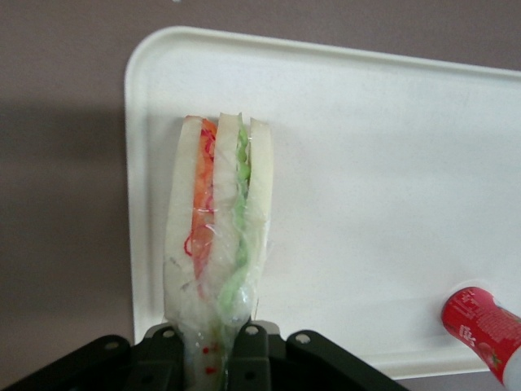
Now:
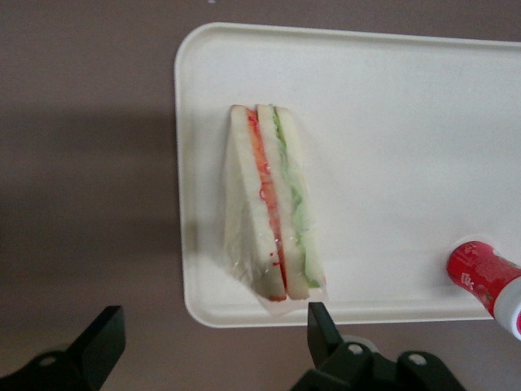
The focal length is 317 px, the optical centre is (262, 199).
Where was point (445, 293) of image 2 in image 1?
[439, 343]
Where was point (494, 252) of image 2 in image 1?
[495, 302]
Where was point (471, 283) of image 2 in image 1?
[472, 338]
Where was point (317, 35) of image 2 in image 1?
[307, 50]
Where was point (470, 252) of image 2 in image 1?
[469, 300]
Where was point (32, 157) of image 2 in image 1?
out of view
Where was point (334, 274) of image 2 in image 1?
[318, 327]
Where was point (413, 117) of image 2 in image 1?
[413, 150]
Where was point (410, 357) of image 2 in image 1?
on the gripper
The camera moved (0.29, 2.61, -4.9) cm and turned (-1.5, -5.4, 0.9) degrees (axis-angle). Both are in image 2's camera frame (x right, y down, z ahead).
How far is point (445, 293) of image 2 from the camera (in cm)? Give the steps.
Same point in image 1: (439, 343)
Lens distortion: small
Corrected for the turn = (439, 343) rotated by (1.5, 5.4, -0.9) degrees = (480, 338)
Parallax in y = 338 - 293 = 45 px
Pixels from centre = 338 - 199 = 139 px
Depth = (focal length * move down - pixels from centre * move ahead) / parallax = (317 * 2.61 - 139 * (-4.9)) / 45 = (827.37 - (-681.1)) / 45 = 1508.47 / 45 = 33.5 cm
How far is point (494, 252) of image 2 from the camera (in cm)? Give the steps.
Same point in image 1: (495, 302)
Lens distortion: small
Corrected for the turn = (495, 302) rotated by (1.5, 5.4, -0.9) degrees = (544, 296)
Parallax in x = 544 - 494 = 50 px
Pixels from centre = 544 - 262 = 282 px
Depth = (focal length * move right - pixels from centre * move ahead) / parallax = (317 * 0.29 - 282 * (-4.9)) / 50 = (91.93 - (-1381.8)) / 50 = 1473.73 / 50 = 29.5 cm
